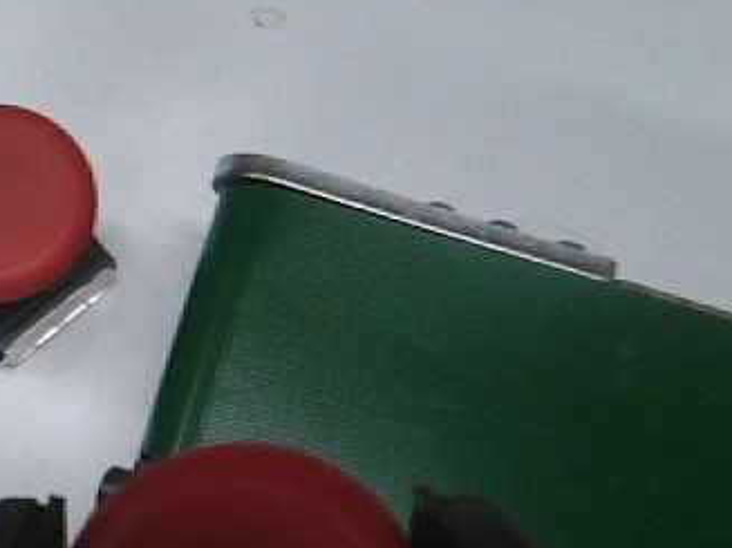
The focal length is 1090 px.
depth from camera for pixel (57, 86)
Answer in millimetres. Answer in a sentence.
The depth of pixel (57, 86) is 284 mm.
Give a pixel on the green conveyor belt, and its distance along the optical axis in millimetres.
(592, 502), 214 mm
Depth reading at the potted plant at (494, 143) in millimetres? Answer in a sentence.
There isn't a potted plant in this view.
